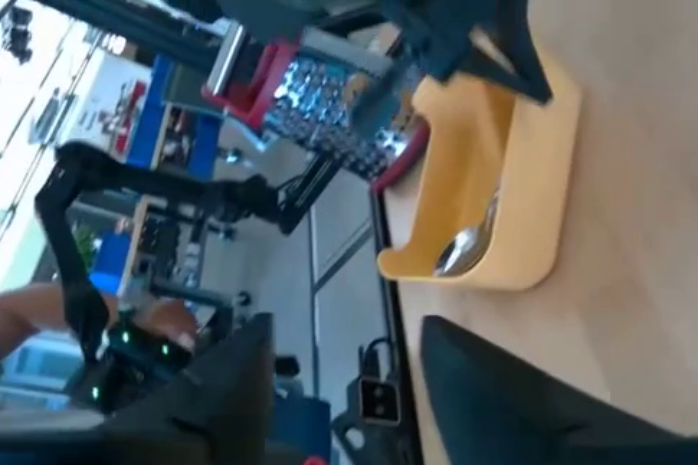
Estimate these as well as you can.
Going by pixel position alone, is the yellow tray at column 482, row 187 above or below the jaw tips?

The yellow tray at column 482, row 187 appears above the jaw tips in the photo.

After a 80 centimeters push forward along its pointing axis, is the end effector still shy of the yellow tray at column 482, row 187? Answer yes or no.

No

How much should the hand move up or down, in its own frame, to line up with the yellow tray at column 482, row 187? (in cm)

It's 4.0 centimeters down.

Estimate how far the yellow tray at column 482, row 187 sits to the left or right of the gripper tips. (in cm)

15.6 centimeters right, approximately.

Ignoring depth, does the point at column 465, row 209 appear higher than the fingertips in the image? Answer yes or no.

Yes.

